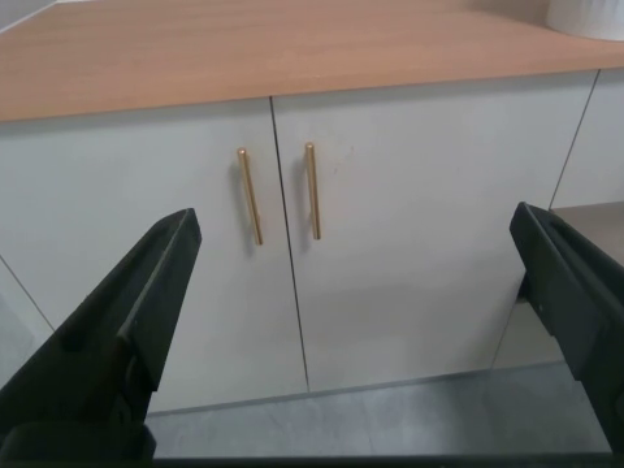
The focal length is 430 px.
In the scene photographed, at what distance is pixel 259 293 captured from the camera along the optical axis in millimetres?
675

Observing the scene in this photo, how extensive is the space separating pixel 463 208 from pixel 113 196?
0.47 m

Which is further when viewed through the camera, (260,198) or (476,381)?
(476,381)

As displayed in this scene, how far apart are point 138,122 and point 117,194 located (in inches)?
3.99

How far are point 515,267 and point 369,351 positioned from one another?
1.009 ft

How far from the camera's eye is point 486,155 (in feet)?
1.85

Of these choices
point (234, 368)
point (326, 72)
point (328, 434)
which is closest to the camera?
point (326, 72)

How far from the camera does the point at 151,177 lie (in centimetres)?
51.7

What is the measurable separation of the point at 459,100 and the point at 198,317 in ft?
1.63

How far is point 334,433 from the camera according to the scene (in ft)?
3.09

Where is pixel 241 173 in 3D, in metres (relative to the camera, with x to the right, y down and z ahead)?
(-0.087, -0.074, 0.529)

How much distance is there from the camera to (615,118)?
0.56 metres

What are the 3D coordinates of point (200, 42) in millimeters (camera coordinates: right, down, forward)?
(-147, -252, 571)

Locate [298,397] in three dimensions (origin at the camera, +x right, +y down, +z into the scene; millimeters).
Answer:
(-34, 379, 999)

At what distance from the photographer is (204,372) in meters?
0.79

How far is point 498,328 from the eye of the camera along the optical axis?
830 mm

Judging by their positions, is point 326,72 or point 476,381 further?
point 476,381

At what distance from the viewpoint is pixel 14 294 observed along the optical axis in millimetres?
605

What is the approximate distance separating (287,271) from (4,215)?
0.36 metres

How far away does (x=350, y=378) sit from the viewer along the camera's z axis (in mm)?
878

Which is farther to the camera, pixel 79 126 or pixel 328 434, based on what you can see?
pixel 328 434

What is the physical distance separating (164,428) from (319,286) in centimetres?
56.3

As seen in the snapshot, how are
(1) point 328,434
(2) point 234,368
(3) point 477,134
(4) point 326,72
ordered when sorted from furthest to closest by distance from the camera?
(1) point 328,434 > (2) point 234,368 > (3) point 477,134 > (4) point 326,72
